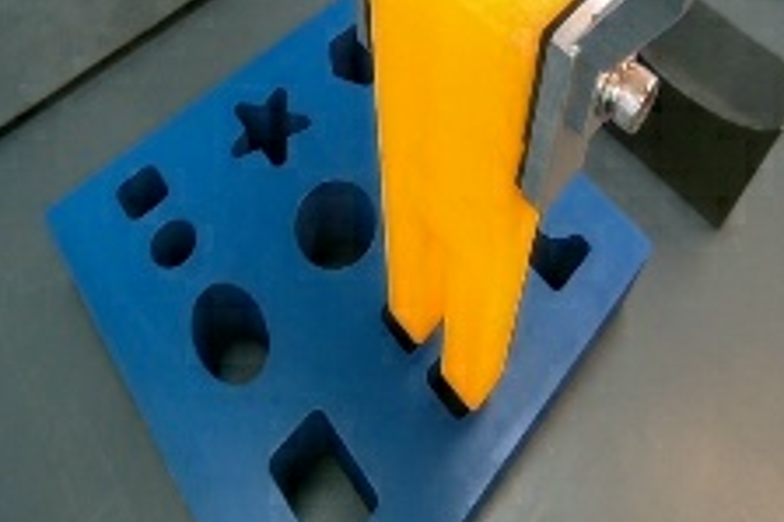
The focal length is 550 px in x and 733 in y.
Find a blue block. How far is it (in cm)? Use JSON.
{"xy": [190, 253], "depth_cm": 29.5}
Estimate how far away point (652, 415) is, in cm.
29.6
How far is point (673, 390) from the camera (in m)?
0.303
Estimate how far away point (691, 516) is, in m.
0.273
